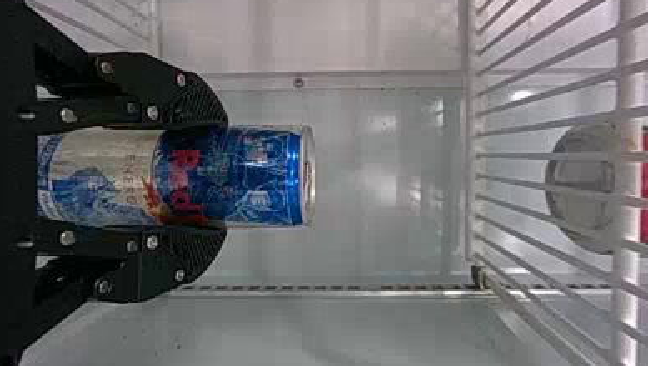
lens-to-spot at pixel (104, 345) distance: 234mm
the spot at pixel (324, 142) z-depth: 325mm
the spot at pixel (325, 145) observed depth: 325mm
